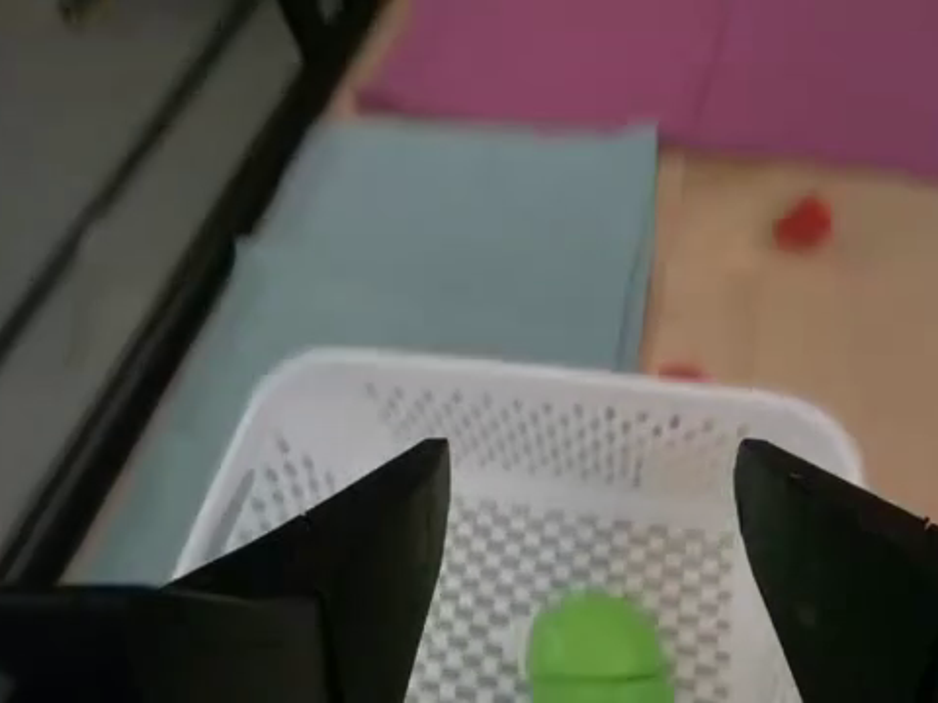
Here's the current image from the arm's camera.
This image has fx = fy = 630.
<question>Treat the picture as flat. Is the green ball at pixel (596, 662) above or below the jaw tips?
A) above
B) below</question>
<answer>B</answer>
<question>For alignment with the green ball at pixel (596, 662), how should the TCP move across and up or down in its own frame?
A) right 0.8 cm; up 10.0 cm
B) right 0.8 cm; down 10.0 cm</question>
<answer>B</answer>
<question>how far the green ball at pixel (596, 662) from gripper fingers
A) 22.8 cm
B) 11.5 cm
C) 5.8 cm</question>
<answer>B</answer>
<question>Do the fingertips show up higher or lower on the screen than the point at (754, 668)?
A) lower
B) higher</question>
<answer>B</answer>
